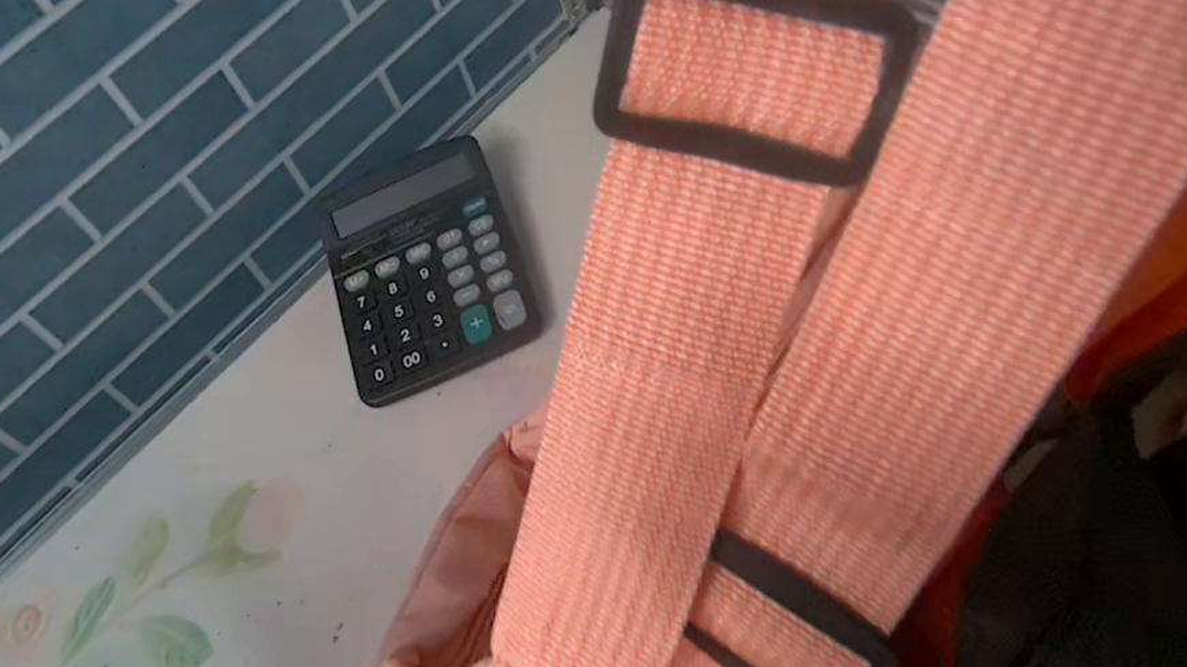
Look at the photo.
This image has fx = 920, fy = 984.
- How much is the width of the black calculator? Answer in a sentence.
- The real width of the black calculator is roughly 11.8 centimetres.
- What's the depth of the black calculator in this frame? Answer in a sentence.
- The camera is separated from the black calculator by 58.2 centimetres.
